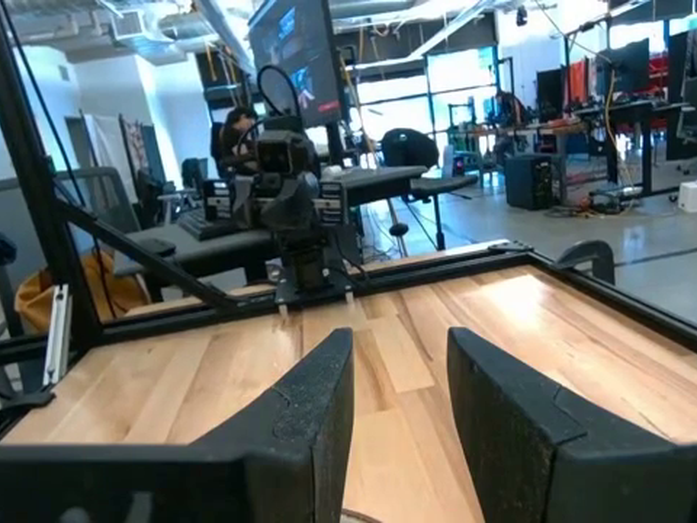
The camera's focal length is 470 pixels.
<question>Estimate depth: the spot at pixel (x=558, y=238). Roughly is fine.</question>
<answer>385cm</answer>
<question>In this picture, how far from the camera is the spot at pixel (x=230, y=285)? Roughly is fine.</question>
<answer>109cm</answer>
<question>please estimate depth for the spot at pixel (x=371, y=323)
Roughly is fine.</question>
<answer>66cm</answer>
<question>how far away is the spot at pixel (x=118, y=188) from the camera in this shot
Roughly is fine.</question>
<answer>178cm</answer>
